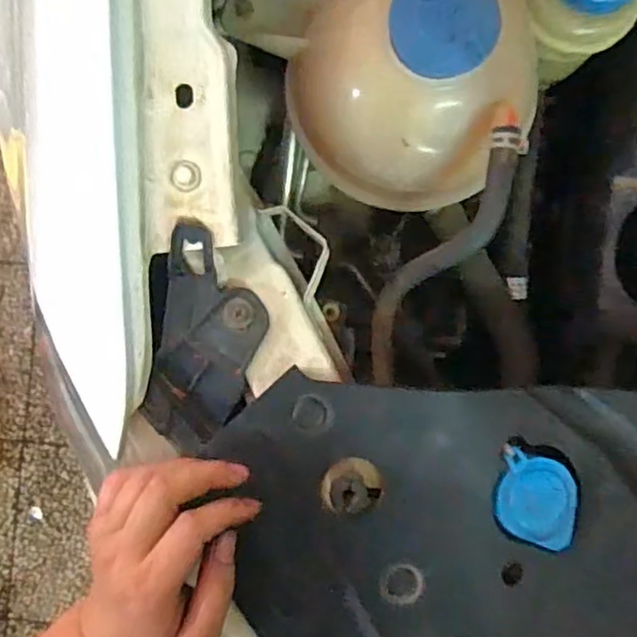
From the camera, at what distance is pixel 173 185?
363 millimetres

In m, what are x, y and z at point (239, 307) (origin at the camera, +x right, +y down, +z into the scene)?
(-0.048, -0.006, 0.372)

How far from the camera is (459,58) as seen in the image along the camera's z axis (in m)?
0.35

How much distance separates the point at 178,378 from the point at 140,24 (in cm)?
20.5

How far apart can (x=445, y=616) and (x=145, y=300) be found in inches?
10.71

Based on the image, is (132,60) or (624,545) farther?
(624,545)

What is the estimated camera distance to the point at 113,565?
13.12 inches

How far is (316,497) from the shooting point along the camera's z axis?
0.38m

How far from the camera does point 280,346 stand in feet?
1.25

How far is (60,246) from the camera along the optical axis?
1.303 ft

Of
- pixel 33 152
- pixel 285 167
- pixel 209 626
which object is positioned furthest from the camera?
pixel 285 167

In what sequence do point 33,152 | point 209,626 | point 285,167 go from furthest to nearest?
1. point 285,167
2. point 33,152
3. point 209,626

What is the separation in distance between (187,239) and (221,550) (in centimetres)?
17.8

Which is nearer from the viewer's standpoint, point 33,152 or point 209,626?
point 209,626

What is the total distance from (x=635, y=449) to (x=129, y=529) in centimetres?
31.7

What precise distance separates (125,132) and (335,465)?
0.23m

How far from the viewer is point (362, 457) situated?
37.9 centimetres

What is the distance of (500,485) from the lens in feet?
1.27

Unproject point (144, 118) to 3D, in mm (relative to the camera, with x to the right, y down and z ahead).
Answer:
(-101, -115, 357)

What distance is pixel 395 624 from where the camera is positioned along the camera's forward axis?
395mm

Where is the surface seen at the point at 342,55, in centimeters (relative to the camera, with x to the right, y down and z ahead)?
(1.4, -16.5, 40.0)

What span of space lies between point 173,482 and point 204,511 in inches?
0.89

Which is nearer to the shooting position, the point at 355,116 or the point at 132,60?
the point at 132,60
